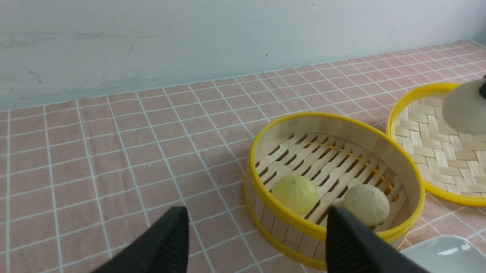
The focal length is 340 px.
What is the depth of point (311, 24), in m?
0.723
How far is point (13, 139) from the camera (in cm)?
46.4
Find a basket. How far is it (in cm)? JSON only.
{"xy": [321, 146], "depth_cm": 49.1}
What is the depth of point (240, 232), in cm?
39.8
